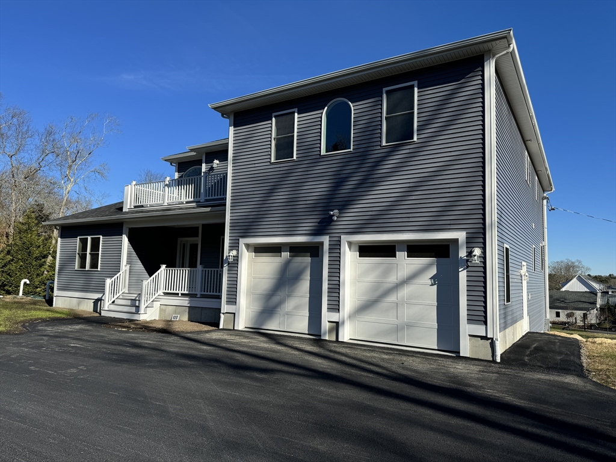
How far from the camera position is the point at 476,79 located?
892cm

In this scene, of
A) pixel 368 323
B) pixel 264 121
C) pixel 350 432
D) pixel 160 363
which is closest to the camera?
pixel 350 432

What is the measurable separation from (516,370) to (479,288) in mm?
1557

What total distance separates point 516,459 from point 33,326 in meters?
12.2

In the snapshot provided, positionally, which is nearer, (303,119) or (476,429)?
(476,429)

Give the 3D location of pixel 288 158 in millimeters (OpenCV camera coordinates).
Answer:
(-494, -1830, 11305)

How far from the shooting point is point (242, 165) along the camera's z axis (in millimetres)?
12148

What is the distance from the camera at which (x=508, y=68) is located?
9344 millimetres

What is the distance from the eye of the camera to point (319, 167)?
10711mm

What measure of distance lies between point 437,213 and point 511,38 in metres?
3.54

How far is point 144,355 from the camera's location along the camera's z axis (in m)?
8.11

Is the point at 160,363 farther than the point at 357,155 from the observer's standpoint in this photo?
No

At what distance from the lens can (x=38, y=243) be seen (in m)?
22.7

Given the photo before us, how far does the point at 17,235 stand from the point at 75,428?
72.4ft

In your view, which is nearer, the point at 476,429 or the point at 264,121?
the point at 476,429

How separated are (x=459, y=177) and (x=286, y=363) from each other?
4.90m

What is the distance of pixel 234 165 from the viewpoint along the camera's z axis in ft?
40.3

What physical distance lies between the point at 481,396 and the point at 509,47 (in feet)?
21.2

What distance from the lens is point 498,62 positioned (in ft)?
29.8

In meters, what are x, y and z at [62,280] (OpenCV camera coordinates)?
(-9.58, 1.92, 17.50)

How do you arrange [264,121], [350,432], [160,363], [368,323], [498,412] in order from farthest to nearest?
[264,121] → [368,323] → [160,363] → [498,412] → [350,432]

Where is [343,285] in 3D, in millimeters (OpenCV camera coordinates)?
(809, 1230, 10117)

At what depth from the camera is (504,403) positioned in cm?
558
